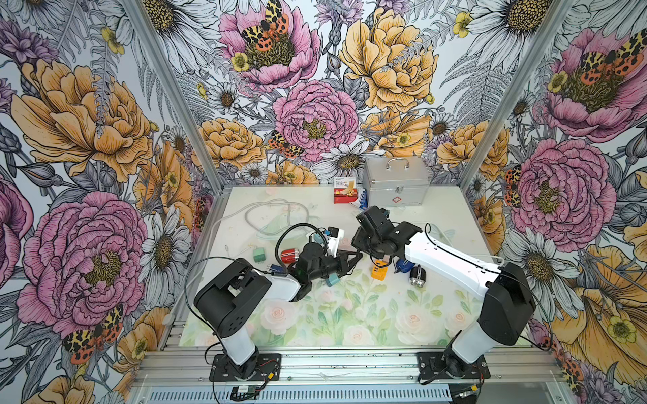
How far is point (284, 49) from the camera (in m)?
0.82
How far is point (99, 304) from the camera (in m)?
0.63
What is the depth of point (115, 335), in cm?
67.2
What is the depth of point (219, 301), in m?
0.48
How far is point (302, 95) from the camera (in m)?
0.94
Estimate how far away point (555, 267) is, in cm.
76.9
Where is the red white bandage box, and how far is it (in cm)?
(345, 190), 117.5 cm
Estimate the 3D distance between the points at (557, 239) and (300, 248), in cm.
83.2
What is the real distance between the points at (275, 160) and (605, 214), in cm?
109.5
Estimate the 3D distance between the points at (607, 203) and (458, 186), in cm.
64.2
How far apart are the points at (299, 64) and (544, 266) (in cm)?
102.8
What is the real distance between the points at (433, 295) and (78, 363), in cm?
98.0
